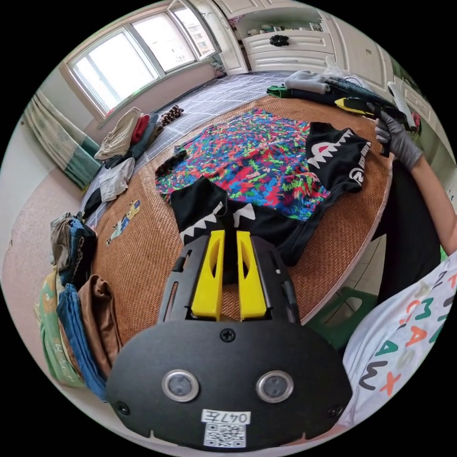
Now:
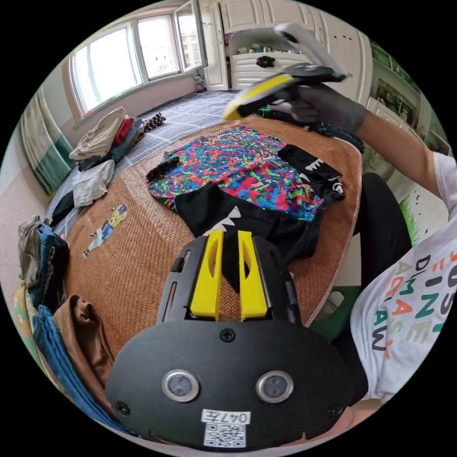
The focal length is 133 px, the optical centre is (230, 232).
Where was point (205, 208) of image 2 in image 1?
[192, 205]
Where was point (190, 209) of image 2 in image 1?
[181, 205]
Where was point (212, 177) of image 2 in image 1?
[209, 170]
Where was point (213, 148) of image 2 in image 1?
[219, 137]
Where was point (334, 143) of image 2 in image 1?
[362, 121]
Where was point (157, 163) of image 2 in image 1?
[167, 158]
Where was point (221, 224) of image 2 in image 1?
[203, 221]
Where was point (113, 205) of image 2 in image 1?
[131, 200]
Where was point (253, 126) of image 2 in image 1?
[267, 108]
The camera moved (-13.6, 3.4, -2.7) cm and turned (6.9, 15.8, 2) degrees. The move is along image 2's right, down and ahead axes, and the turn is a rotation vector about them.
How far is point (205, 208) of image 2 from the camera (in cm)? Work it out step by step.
Match in image 1: (192, 205)
Lens distortion: small
Without the rotation = (192, 205) rotated by (-6.9, -15.8, -2) degrees = (148, 221)
Shift in x = 148 − 205 = -57 px
Pixels from centre = 148 − 230 = -82 px
Depth = (focal length × move right − pixels from centre × move ahead) / shift = (133 × (-13.6) − (-82) × (-2.7)) / (-57) = (-1808.8 − 221.4) / (-57) = -2030.2 / (-57) = 35.6 cm
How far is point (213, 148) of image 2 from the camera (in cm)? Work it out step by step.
Match in image 1: (219, 137)
Lens distortion: too large to triangulate
Estimated depth ≈ 59.1 cm
